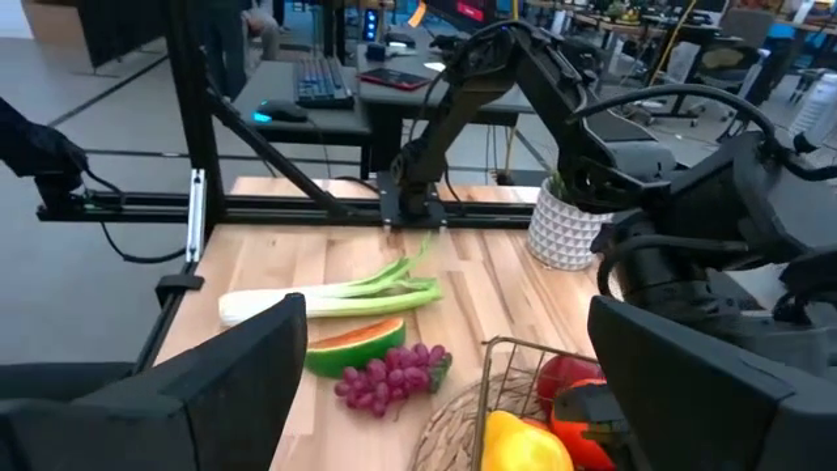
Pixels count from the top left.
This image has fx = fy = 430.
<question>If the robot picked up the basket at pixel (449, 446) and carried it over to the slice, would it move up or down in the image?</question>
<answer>up</answer>
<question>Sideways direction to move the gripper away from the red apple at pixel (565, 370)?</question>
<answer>left</answer>
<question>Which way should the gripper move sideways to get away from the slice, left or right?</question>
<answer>right</answer>
